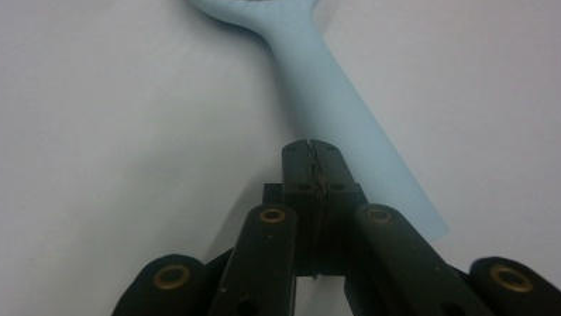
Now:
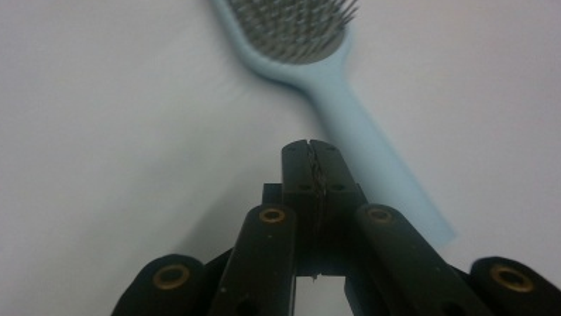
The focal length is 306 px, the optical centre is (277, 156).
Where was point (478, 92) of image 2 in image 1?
[499, 10]
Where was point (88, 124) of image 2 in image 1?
[13, 116]
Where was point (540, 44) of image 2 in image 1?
out of view
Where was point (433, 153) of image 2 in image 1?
[457, 90]
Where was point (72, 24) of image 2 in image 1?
out of view
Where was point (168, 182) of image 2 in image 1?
[125, 173]
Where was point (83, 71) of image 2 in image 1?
[2, 51]
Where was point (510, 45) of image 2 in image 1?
out of view
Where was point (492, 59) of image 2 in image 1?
out of view
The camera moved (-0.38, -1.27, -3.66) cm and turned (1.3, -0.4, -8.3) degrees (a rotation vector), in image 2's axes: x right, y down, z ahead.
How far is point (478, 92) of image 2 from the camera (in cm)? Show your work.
In image 1: (499, 10)
Lens distortion: small
With the camera's turn undone = (499, 10) rotated by (-1.3, 0.4, 8.3) degrees = (518, 51)
Shift in y = 51 - 92 = -41 px
Pixels from centre = 51 - 156 = -105 px
Depth = (focal length * move down - pixels from centre * move ahead) / shift = (306 * (-1.27) - (-105) * (-3.66)) / (-41) = (-388.62 - 384.3) / (-41) = -772.92 / (-41) = 18.9 cm
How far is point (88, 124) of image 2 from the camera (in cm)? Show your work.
In image 1: (13, 116)
Lens distortion: small
With the camera's turn undone = (13, 116) rotated by (-1.3, 0.4, 8.3) degrees = (26, 86)
Shift in x = 26 - 88 = -62 px
Pixels from centre = 26 - 277 = -251 px
Depth = (focal length * move right - pixels from centre * move ahead) / shift = (306 * (-0.38) - (-251) * (-3.66)) / (-62) = (-116.28 - 918.66) / (-62) = -1034.94 / (-62) = 16.7 cm
